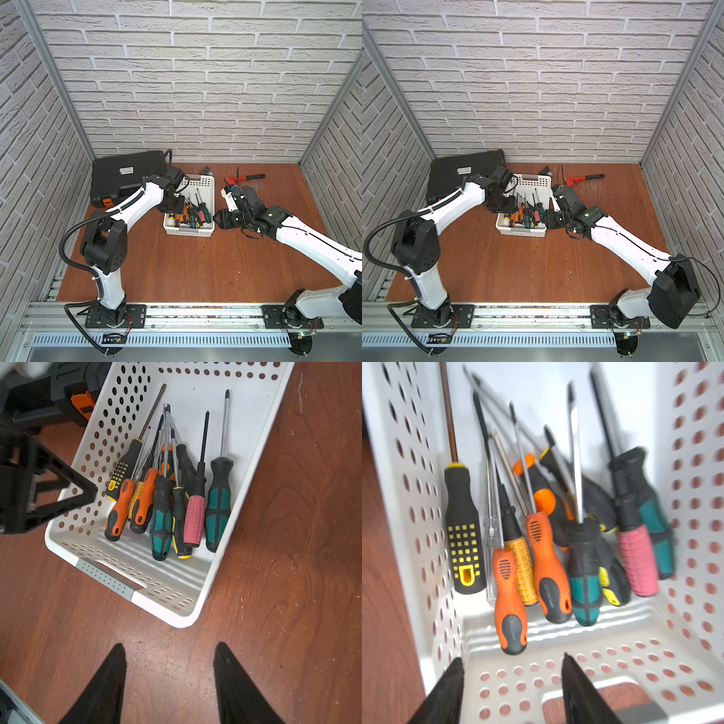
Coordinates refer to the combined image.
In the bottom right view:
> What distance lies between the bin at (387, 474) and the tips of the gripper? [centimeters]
10
